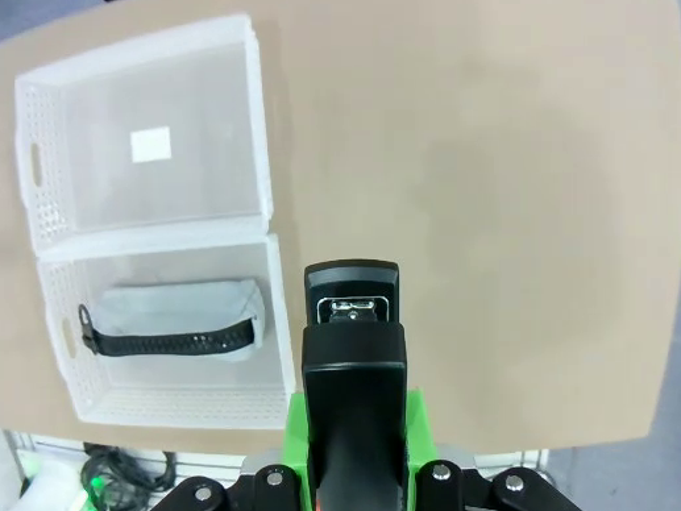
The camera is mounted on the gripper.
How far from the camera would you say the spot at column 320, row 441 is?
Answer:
11.4 centimeters or so.
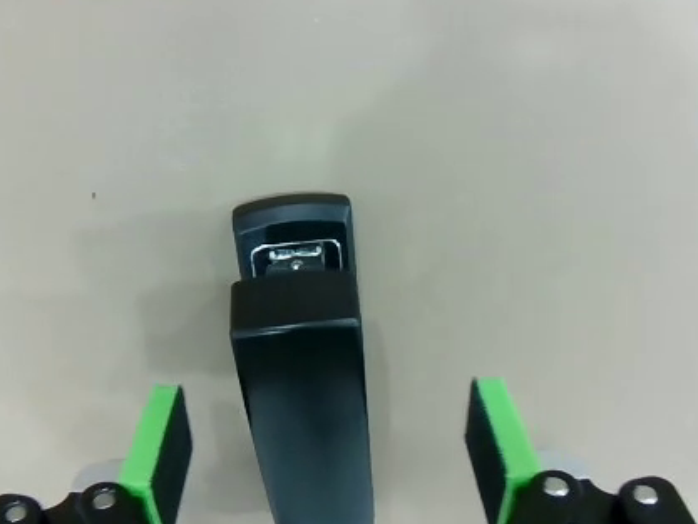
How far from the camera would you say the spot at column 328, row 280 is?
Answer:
13.0 centimeters or so.
